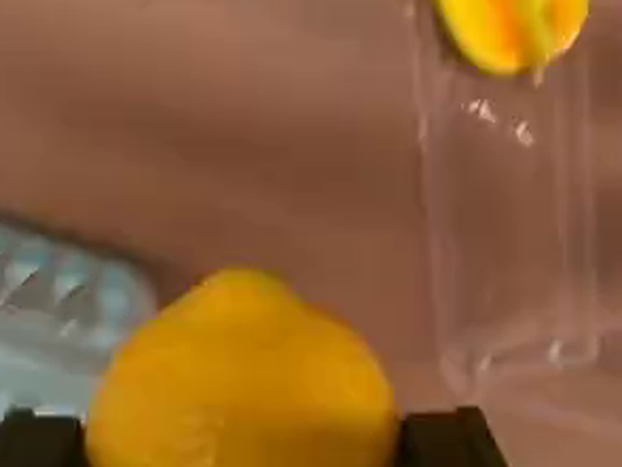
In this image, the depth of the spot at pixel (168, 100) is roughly 38.6cm.
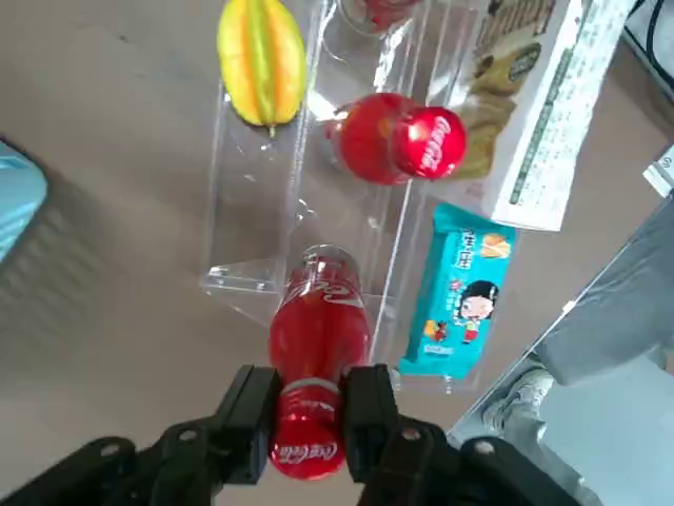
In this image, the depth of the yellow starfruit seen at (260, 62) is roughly 31.6cm.
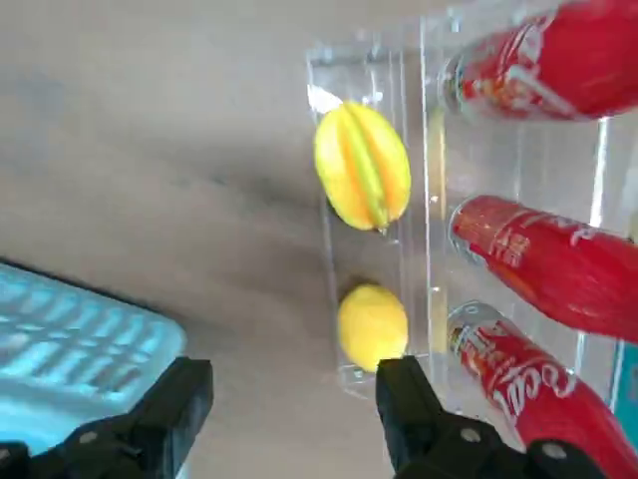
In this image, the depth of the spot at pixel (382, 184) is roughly 29.2cm.
